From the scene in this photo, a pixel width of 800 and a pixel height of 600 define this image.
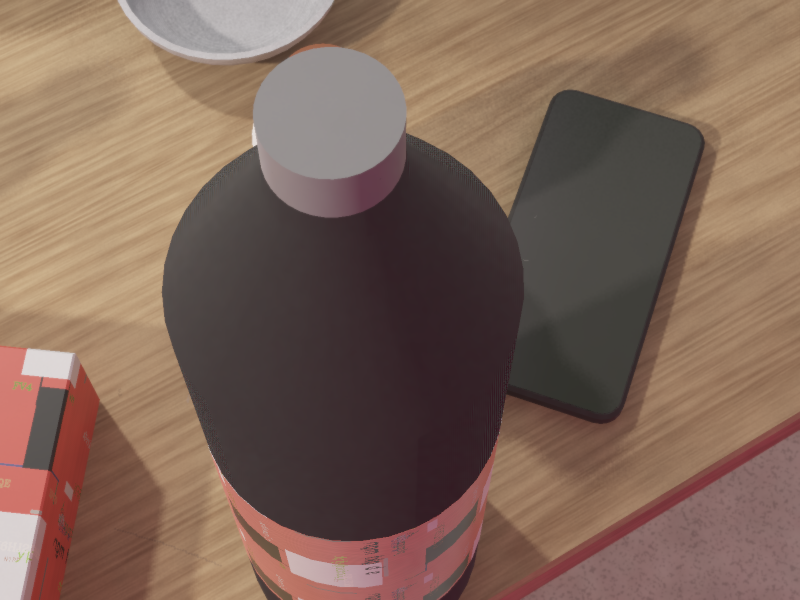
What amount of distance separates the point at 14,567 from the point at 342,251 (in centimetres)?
26.3

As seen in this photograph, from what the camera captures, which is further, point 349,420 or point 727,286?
point 727,286

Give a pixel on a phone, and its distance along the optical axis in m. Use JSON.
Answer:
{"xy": [595, 248], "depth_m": 0.617}

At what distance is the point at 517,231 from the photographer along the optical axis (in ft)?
2.034

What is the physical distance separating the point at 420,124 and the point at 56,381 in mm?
200

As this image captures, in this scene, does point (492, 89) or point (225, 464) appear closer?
point (225, 464)

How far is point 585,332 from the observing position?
602 mm

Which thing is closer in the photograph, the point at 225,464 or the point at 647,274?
the point at 225,464

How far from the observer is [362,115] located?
0.292m

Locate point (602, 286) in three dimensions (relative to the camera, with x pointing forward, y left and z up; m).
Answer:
(0.610, -0.082, 0.005)

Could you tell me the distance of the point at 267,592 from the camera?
0.545 metres

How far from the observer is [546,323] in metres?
0.603

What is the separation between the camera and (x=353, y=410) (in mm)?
338

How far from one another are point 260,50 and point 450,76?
86 millimetres

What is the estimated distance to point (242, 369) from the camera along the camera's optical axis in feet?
1.111

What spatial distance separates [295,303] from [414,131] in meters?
0.338

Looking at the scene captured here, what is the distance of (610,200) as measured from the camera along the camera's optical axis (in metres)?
0.626

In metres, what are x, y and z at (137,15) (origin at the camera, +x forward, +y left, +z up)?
(0.651, 0.114, 0.124)
